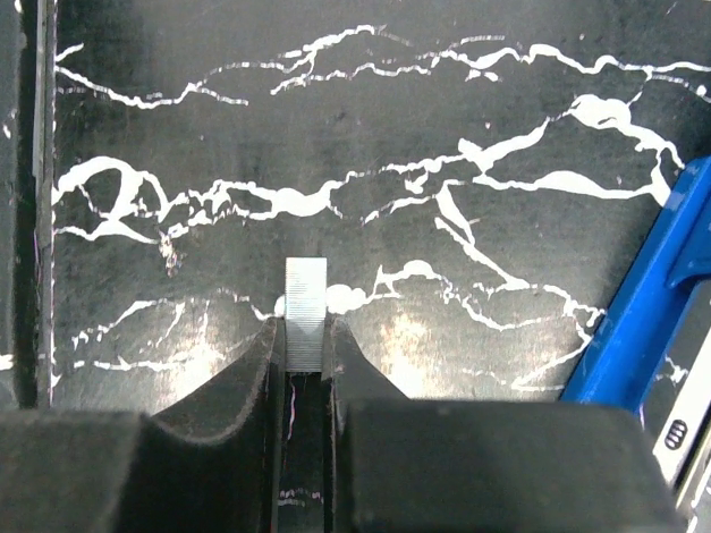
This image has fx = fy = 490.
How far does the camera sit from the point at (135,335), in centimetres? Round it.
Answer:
Somewhere near 15 centimetres.
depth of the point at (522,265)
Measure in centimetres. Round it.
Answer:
The point at (522,265) sits about 16 centimetres away.
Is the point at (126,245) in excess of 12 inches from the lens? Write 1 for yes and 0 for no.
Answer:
0
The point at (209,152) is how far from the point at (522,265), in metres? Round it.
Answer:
That's roughly 0.11 metres.
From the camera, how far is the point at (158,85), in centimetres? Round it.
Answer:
16 centimetres, roughly.
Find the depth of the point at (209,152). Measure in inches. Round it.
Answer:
Around 6 inches.
